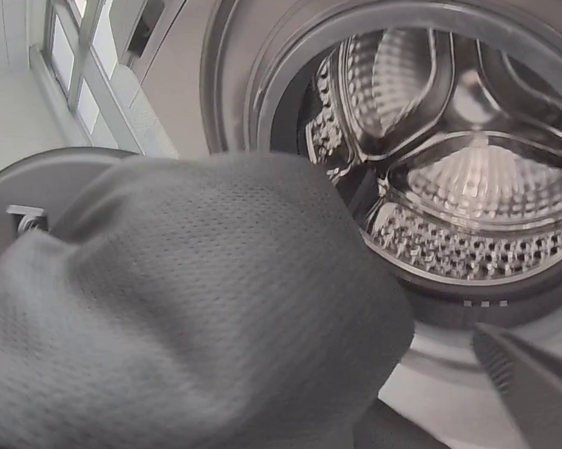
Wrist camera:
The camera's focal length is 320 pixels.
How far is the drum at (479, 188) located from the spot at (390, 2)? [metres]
approx. 0.41 metres
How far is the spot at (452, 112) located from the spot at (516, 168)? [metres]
approx. 0.14 metres
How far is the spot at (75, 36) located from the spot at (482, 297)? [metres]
approx. 3.24 metres
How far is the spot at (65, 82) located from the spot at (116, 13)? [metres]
approx. 3.70 metres
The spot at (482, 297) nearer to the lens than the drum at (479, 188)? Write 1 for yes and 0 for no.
1
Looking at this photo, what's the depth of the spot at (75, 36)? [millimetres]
approx. 2213 millimetres
